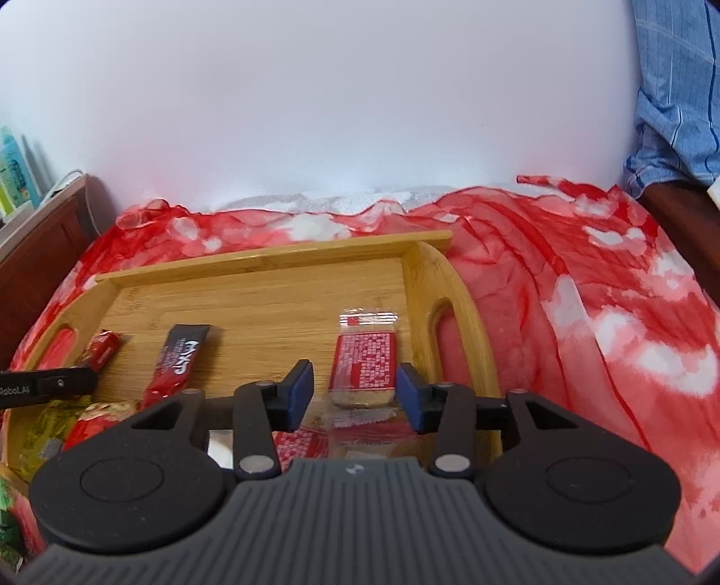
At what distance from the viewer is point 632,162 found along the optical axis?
0.358 meters

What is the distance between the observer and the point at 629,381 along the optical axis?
0.159 metres

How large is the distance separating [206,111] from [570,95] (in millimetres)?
549

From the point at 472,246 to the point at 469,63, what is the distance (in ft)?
0.902

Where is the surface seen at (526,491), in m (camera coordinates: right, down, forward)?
(0.030, 0.036, 0.045)

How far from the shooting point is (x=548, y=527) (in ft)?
0.118

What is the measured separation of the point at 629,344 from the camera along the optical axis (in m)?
0.182

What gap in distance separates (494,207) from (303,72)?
0.310 m

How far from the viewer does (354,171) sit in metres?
0.485

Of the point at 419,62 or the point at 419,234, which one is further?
the point at 419,62

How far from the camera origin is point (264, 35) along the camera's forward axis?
1.160 feet

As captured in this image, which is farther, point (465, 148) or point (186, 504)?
point (465, 148)

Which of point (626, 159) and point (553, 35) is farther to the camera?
point (626, 159)

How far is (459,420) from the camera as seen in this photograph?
0.075 m

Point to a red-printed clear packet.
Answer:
[365, 365]

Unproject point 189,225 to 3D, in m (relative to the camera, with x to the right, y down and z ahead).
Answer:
(-0.217, -0.080, 0.396)

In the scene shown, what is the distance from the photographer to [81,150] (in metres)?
0.456

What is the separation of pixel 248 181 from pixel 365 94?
230mm
